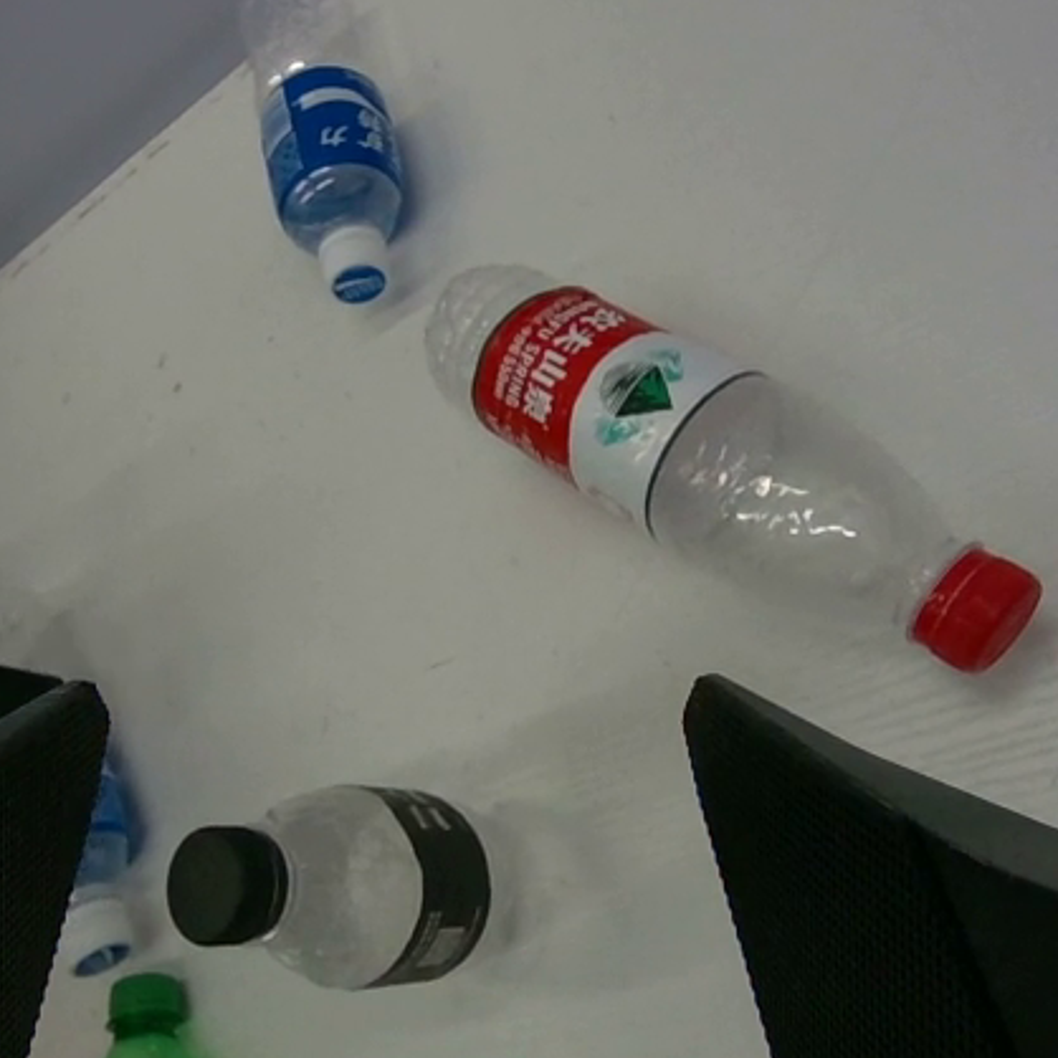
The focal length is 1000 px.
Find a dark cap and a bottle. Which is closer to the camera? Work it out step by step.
Dark cap: at (229, 871), depth ~ 26.5 cm
Bottle: at (742, 474), depth ~ 29.7 cm
Depths: 26.5 < 29.7
Closer: dark cap
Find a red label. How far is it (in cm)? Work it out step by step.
Position in the image: (540, 355)
Opposite edges: (510, 440), (596, 297)
Apparent size = sqrt((596 - 510)**2 + (440 - 297)**2) = 167 px
True size ~ 5.8 cm
Distance from the camera = focal length * true size / apparent size = 1000 * 5.8 / 167 = 34.7 cm
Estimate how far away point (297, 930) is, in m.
0.278
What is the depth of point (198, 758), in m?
0.474
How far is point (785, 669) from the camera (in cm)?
32.8
